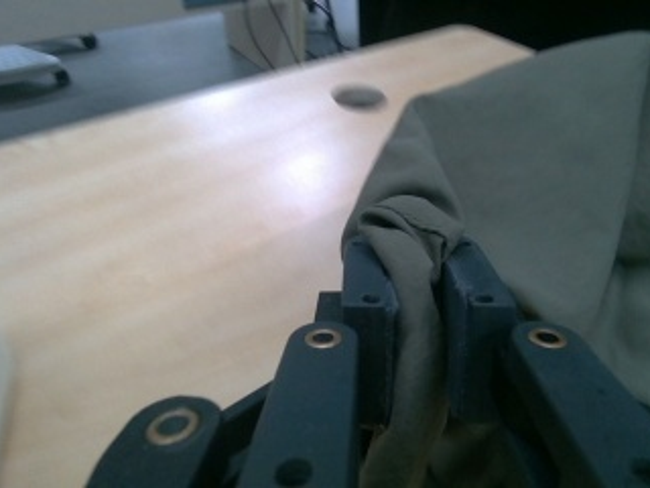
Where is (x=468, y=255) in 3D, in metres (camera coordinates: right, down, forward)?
(0.032, 0.002, 0.095)

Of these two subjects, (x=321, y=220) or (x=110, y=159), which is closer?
(x=321, y=220)

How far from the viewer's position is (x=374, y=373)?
3.13 inches

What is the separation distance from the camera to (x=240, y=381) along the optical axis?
20.3cm

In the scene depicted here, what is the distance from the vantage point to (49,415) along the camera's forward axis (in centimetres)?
19.3

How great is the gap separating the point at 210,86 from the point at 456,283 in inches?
70.98

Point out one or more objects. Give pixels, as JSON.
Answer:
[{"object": "cloth", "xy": [581, 184]}]

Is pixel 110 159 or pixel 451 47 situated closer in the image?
pixel 110 159

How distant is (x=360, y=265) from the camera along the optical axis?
95 millimetres

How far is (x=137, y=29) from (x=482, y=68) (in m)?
2.088

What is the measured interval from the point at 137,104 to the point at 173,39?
0.612 m

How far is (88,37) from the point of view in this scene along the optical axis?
1.931 meters

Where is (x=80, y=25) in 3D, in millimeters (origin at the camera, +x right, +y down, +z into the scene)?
(-655, -588, 1238)

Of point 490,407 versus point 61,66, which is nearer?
point 490,407

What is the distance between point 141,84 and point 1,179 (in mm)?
1582

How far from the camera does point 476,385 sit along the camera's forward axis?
0.077m

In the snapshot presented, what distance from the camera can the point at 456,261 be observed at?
0.303 ft

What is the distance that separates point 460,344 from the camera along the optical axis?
78 mm
